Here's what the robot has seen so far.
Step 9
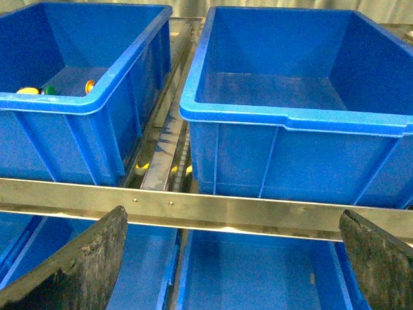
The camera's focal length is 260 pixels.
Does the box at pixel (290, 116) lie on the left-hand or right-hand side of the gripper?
For the box at pixel (290, 116), it's right.
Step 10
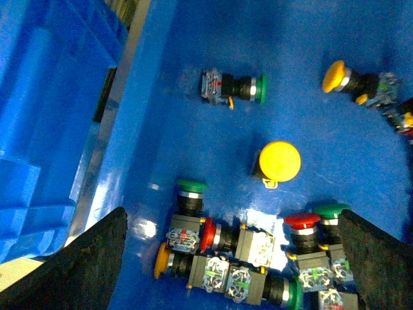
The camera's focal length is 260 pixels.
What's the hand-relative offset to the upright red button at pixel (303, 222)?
0.088 m to the right, 0.113 m down and 0.112 m forward in the gripper frame.
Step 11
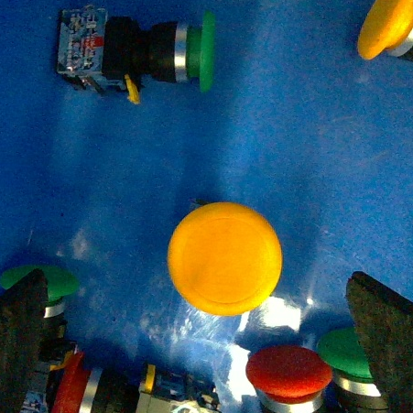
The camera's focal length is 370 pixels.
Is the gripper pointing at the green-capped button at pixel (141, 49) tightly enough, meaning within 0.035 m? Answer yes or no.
No.
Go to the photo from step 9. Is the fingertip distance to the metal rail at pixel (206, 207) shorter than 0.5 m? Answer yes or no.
Yes.
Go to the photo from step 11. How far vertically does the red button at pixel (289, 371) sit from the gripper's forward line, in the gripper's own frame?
Move 0.074 m down.
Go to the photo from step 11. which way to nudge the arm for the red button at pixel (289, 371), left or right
My answer: right.
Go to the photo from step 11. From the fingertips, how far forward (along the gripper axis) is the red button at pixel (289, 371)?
0.022 m forward.
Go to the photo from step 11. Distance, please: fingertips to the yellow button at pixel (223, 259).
Close to 0.019 m.
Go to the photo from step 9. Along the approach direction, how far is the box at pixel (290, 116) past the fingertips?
0.171 m in the pointing direction.
